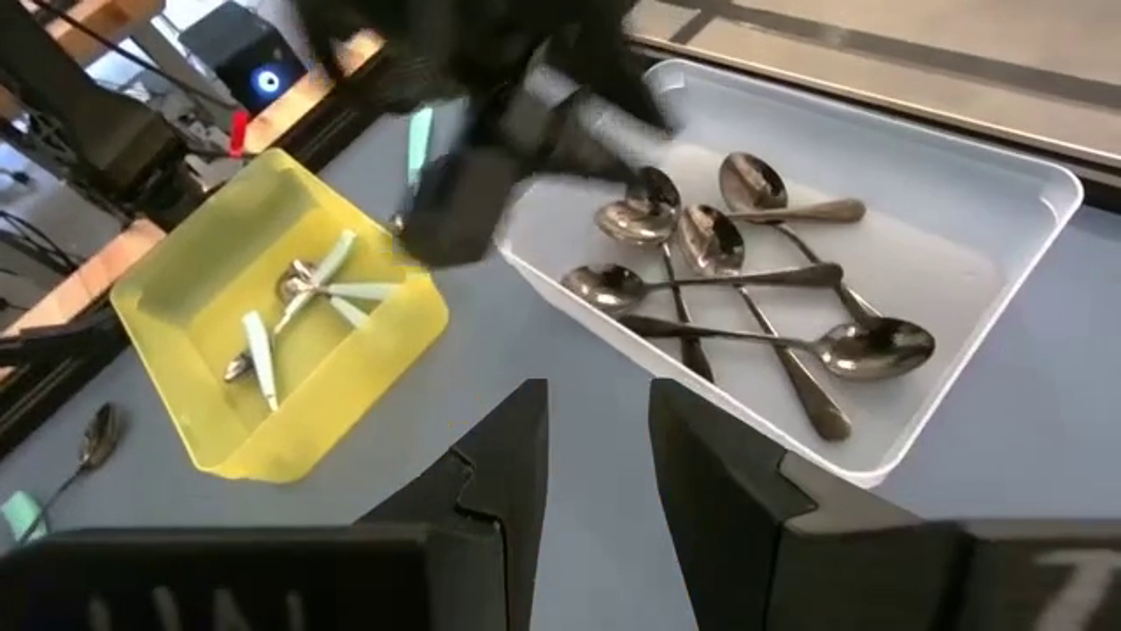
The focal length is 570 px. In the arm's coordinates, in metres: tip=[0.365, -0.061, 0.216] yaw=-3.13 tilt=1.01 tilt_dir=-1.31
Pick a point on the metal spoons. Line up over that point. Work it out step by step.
Metal spoons: at (736, 290)
Spot straight below the gripper: (743, 593)
Gap right in the image ≈ 0.026 m
Gap up in the image ≈ 0.173 m
Image right, in the arm's axes = (cos(yaw), sin(yaw)) = (cos(-3.13), sin(-3.13)) = (-1.000, -0.012)
Image up, in the arm's axes = (-sin(yaw), cos(yaw)) = (0.012, -1.000)
Move = gap right × image right + gap up × image up = 0.026 × (-1.000, -0.012) + 0.173 × (0.012, -1.000) = (-0.024, -0.173) m
New position = tip + move = (0.365, -0.061) + (-0.024, -0.173) = (0.341, -0.234) m
Length of the move = √((-0.024)² + (-0.173)²) = 0.175 m
Lined up to begin with (within 0.02 m)? 0.175 ≥ 0.02, so no
